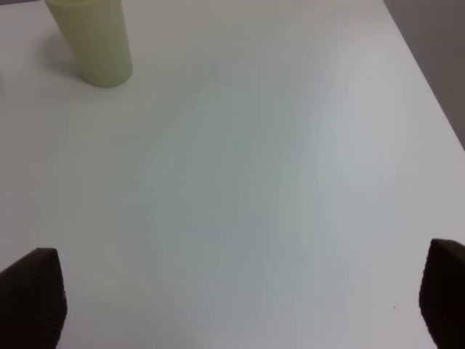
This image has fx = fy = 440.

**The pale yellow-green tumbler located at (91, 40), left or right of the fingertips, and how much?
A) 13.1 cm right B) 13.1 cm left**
B) 13.1 cm left

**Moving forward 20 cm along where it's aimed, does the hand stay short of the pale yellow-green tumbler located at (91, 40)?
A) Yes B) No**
A) Yes

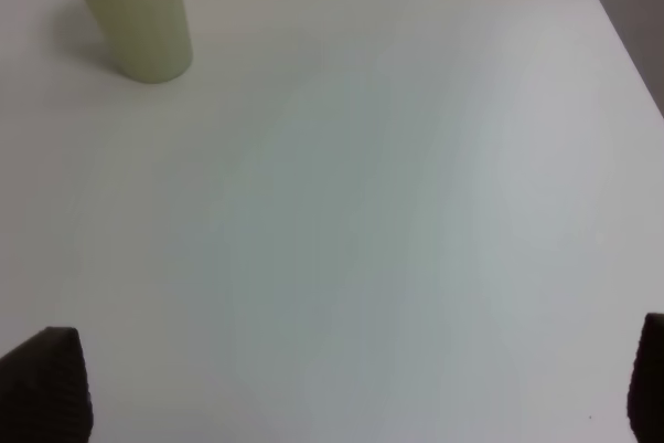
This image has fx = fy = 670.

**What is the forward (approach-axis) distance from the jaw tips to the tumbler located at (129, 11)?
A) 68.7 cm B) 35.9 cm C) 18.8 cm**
B) 35.9 cm

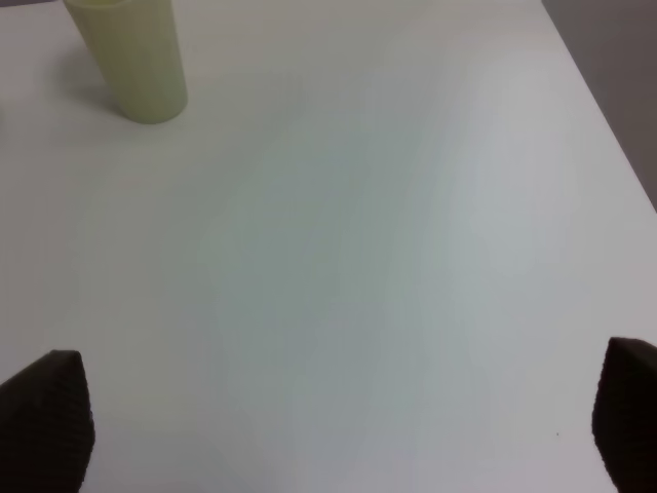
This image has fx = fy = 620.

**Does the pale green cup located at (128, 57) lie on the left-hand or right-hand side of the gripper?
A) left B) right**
A) left

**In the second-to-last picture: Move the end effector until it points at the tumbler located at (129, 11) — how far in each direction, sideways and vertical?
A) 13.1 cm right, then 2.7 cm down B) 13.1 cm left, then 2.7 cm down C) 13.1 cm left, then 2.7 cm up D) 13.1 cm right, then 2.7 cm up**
C) 13.1 cm left, then 2.7 cm up

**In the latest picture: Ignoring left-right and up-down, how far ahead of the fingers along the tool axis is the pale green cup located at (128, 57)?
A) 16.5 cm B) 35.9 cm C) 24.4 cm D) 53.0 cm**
B) 35.9 cm

